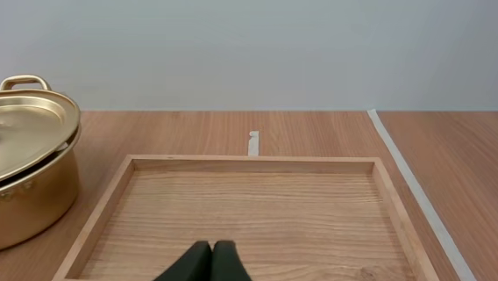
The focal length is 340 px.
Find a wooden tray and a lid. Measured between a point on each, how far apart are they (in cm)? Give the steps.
Wooden tray: at (321, 228), depth ~ 28.5 cm
Lid: at (18, 126), depth ~ 30.0 cm
Offset across the image ~ 28.0 cm
Depth offset = 30.0 - 28.5 = 1.5 cm
Straight-line distance = sqrt(offset across the image**2 + depth offset**2) = sqrt(28.0**2 + 1.5**2) = 28.0 cm
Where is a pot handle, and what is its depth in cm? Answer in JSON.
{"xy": [9, 82], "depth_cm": 35.4}
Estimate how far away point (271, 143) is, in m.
0.412
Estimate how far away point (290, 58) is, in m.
0.439
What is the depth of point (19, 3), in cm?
40.8
